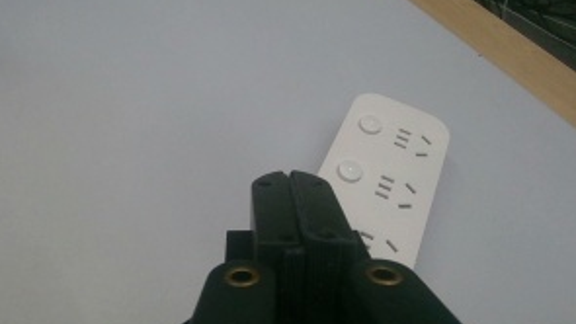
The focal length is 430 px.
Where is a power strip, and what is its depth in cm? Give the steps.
Pixel: (387, 155)
Edges: (324, 161), (435, 192)
Size in pixels = sqrt((435 - 324)^2 + (192 - 161)^2) = 115 px
Actual size ≈ 6.7 cm
Depth = focal length * actual size / size in pixels = 430 * 6.7 / 115 = 25.1 cm
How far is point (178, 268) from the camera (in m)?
0.243
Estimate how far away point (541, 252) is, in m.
0.270
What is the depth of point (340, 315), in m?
0.076
